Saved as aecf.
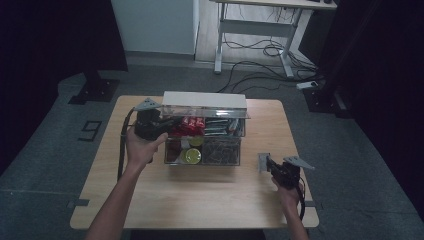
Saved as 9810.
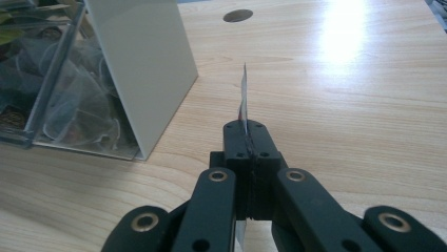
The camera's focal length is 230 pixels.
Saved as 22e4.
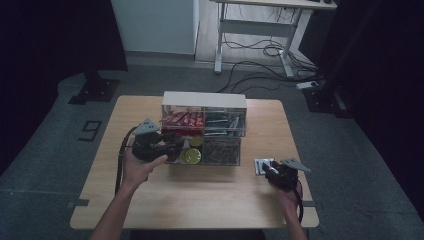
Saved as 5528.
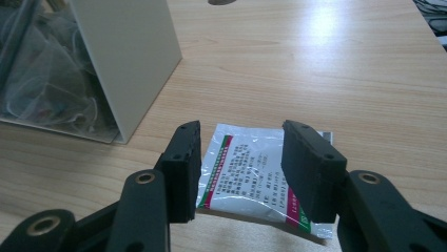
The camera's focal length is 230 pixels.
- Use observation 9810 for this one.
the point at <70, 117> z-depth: 14.0 cm
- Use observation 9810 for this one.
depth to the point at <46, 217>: 17.9 cm
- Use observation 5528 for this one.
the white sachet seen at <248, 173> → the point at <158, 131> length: 8.7 cm
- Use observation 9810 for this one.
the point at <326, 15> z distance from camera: 31.8 cm
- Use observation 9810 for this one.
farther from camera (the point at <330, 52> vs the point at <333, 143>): The point at <330, 52>
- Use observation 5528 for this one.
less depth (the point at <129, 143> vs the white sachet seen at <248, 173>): The white sachet seen at <248, 173>
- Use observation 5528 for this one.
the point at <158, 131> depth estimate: 19.1 cm
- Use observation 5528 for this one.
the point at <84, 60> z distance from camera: 15.1 cm
